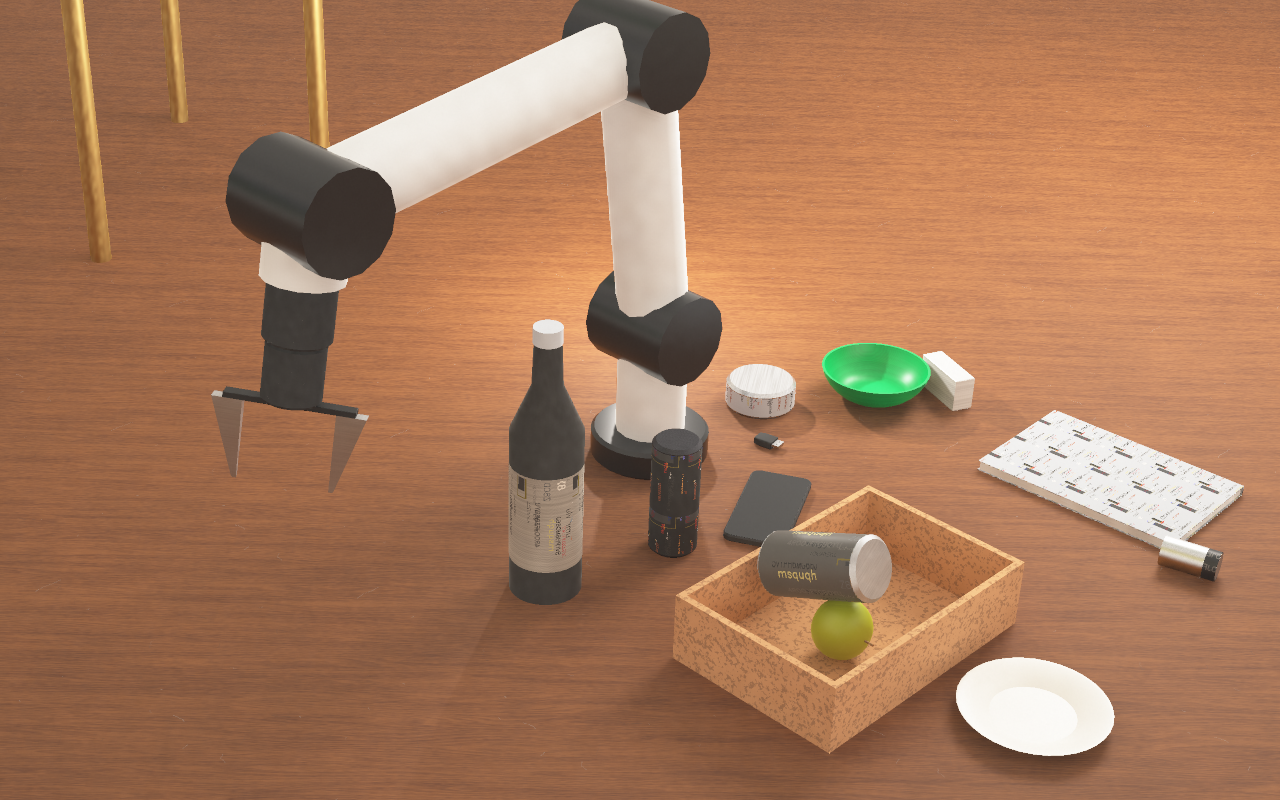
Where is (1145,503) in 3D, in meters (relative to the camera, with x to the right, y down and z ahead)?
(0.569, 0.117, 2.134)

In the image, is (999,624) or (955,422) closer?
(999,624)

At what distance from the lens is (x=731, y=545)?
2053 mm

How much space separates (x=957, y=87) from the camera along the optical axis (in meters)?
3.36

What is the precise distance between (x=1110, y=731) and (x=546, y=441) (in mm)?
601

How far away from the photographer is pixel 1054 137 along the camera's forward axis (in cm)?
316.4

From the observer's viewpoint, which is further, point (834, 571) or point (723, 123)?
point (723, 123)

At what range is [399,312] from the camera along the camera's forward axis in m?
2.52

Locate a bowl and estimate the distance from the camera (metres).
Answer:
(875,373), 2.392 metres

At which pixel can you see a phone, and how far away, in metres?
(766, 507), 2.107 metres

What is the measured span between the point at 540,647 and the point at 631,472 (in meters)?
0.34

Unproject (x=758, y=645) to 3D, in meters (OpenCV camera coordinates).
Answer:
(0.111, 0.230, 1.775)

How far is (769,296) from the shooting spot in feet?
8.52

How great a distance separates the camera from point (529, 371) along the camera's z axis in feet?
7.82

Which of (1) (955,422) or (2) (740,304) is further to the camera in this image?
(2) (740,304)

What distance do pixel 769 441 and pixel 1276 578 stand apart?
58.4 centimetres

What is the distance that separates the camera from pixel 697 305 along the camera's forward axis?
2092mm

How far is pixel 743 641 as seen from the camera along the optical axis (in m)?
1.79

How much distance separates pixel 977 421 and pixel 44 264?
1283 millimetres
